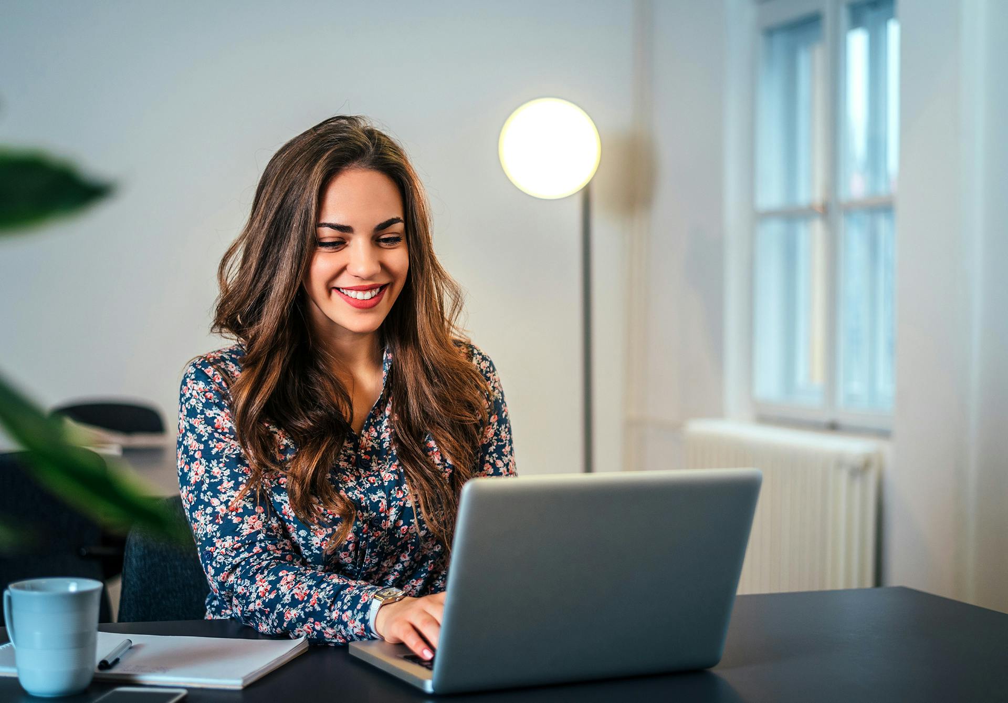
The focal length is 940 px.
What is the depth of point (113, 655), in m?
1.030
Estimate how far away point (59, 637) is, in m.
0.927
